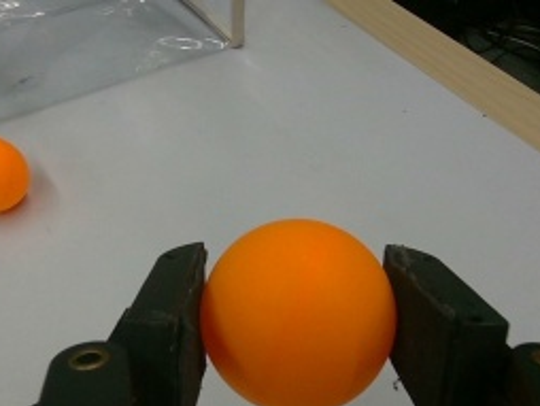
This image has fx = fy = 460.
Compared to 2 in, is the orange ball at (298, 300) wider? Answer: no
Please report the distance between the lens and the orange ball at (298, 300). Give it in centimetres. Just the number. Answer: 8.2
